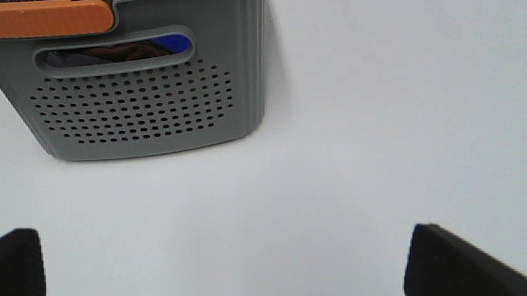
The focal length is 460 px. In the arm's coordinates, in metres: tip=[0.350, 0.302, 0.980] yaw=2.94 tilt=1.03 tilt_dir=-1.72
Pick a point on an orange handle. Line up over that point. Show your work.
Orange handle: pixel (59, 17)
Where the gripper would land: below the image
Offset right in the image ≈ -0.116 m
Offset up in the image ≈ 0.208 m
Image right, in the arm's axes = (cos(yaw), sin(yaw)) = (cos(2.94), sin(2.94)) = (-0.980, 0.200)
Image up, in the arm's axes = (-sin(yaw), cos(yaw)) = (-0.200, -0.980)
Move = offset right * image right + offset up * image up = -0.116 * (-0.980, 0.200) + 0.208 * (-0.200, -0.980) = (0.072, -0.227) m
New position = tip + move = (0.350, 0.302) + (0.072, -0.227) = (0.422, 0.075) m
Distance to move = sqrt(0.072^2 + (-0.227)^2) = 0.238 m
Already lined up (within 0.02 m)? 0.238 >= 0.02, so no
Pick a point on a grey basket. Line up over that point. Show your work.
Grey basket: pixel (196, 97)
Where the gripper would land: below the image
Offset right in the image ≈ -0.038 m
Offset up in the image ≈ 0.229 m
Image right, in the arm's axes = (cos(yaw), sin(yaw)) = (cos(2.94), sin(2.94)) = (-0.980, 0.200)
Image up, in the arm's axes = (-sin(yaw), cos(yaw)) = (-0.200, -0.980)
Move = offset right * image right + offset up * image up = -0.038 * (-0.980, 0.200) + 0.229 * (-0.200, -0.980) = (-0.009, -0.232) m
New position = tip + move = (0.350, 0.302) + (-0.009, -0.232) = (0.341, 0.070) m
Distance to move = sqrt((-0.009)^2 + (-0.232)^2) = 0.232 m
Already lined up (within 0.02 m)? 0.232 >= 0.02, so no
